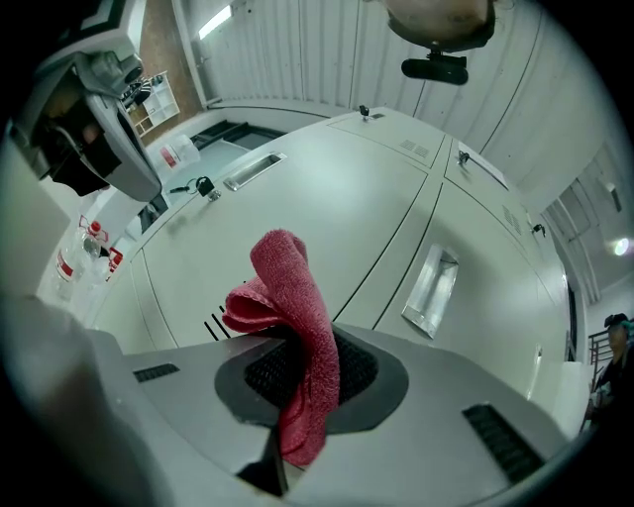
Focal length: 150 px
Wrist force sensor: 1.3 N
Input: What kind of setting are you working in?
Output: Indoors, at a pale metal cabinet
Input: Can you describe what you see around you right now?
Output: A reddish-pink cloth is in front of me at my gripper, with a pale metal cabinet behind it that has recessed handles and keys in its locks. Some plastic bottles with red caps or labels are off to the left, and a person is partly visible at the far right edge. The view is a round fisheye image with dark corners.
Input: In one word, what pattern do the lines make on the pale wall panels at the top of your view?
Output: Stripes
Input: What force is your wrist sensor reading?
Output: My wrist force sensor is reading 1.3 N.
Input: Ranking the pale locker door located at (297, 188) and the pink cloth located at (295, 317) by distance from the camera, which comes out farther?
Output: pale locker door
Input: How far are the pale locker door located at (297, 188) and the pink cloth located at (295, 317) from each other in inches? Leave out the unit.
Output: 6.5
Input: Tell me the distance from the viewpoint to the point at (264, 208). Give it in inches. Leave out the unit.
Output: 6.8
